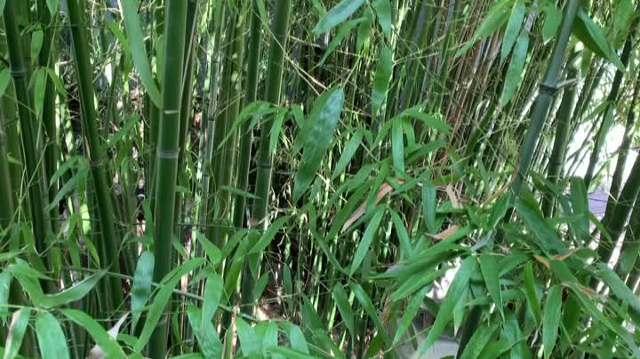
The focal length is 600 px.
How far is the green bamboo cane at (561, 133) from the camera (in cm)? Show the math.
Opposite edges: (572, 67), (546, 217)
Physical span ≈ 24.7 cm
Apparent span = √((572 - 546)² + (217 - 67)²) = 152 px
Distance = focal length × physical span / apparent span = 600 × 24.7 / 152 = 97.5 cm
